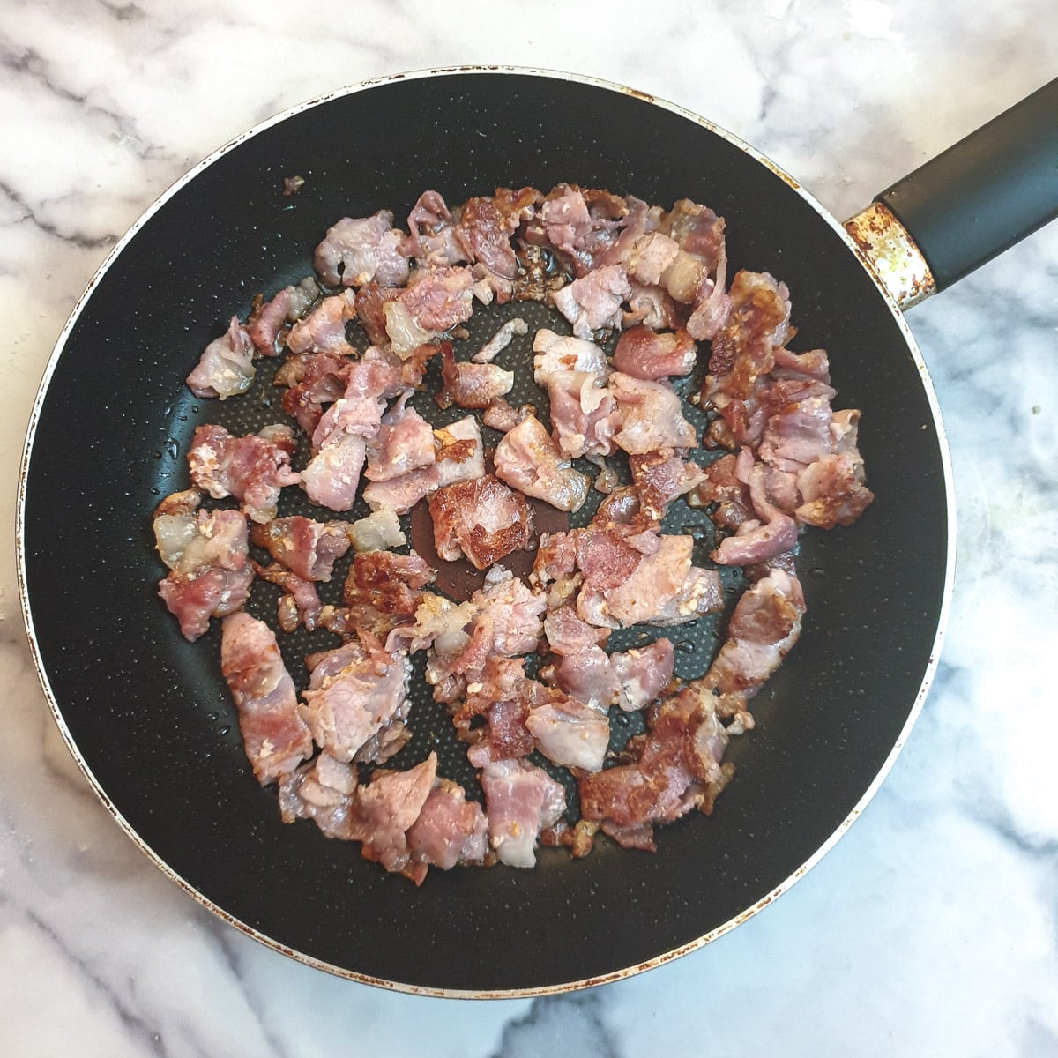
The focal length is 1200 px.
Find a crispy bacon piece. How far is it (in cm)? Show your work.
Location: (263, 698)
Edges: (237, 614), (284, 774)
Size in the image = √((284 − 237)² + (774 − 614)²) = 167 px
Real size ≈ 5.1 cm
Depth = focal length × real size / size in the image = 1200 × 5.1 / 167 = 36.6 cm
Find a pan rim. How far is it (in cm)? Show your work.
Location: (200, 896)
Edges: (99, 268), (841, 832)
Size in the image = √((841 − 99)² + (832 − 268)²) = 932 px
Real size ≈ 27.2 cm
Depth = focal length × real size / size in the image = 1200 × 27.2 / 932 = 35.0 cm
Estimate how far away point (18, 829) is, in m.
0.370
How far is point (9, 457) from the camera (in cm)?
37.8
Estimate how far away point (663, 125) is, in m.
0.370
